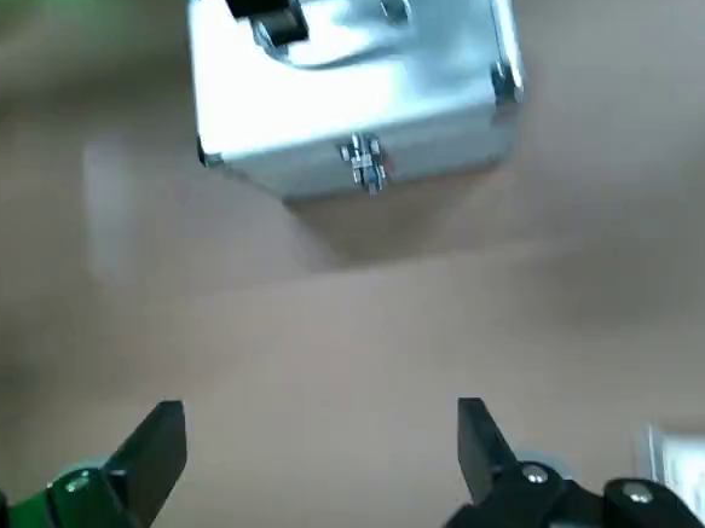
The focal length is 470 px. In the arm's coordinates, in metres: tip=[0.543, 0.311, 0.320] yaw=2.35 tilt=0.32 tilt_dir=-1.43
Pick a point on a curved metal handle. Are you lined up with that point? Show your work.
Curved metal handle: pixel (393, 3)
Going straight down, the gripper lands at: (427, 318)
Gap right in the image ≈ -0.001 m
Gap up in the image ≈ 0.228 m
Image right, in the arm's axes = (cos(yaw), sin(yaw)) = (cos(2.35), sin(2.35)) = (-0.703, 0.711)
Image up, in the arm's axes = (-sin(yaw), cos(yaw)) = (-0.711, -0.703)
Move = gap right × image right + gap up × image up = -0.001 × (-0.703, 0.711) + 0.228 × (-0.711, -0.703) = (-0.161, -0.161) m
Target = tip + move = (0.543, 0.311) + (-0.161, -0.161) = (0.382, 0.150) m
Length of the move = √((-0.161)² + (-0.161)²) = 0.228 m
Lined up (within 0.02 m)? 0.228 ≥ 0.02, so no
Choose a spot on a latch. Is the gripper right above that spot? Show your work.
Latch: pixel (364, 154)
Going straight down, the gripper lands at: (427, 318)
Gap right in the image ≈ -0.031 m
Gap up in the image ≈ 0.133 m
Image right, in the arm's axes = (cos(yaw), sin(yaw)) = (cos(2.35), sin(2.35)) = (-0.703, 0.711)
Image up, in the arm's axes = (-sin(yaw), cos(yaw)) = (-0.711, -0.703)
Move = gap right × image right + gap up × image up = -0.031 × (-0.703, 0.711) + 0.133 × (-0.711, -0.703) = (-0.073, -0.116) m
Target = tip + move = (0.543, 0.311) + (-0.073, -0.116) = (0.470, 0.195) m
Length of the move = √((-0.073)² + (-0.116)²) = 0.137 m
Lined up (within 0.02 m)? 0.137 ≥ 0.02, so no
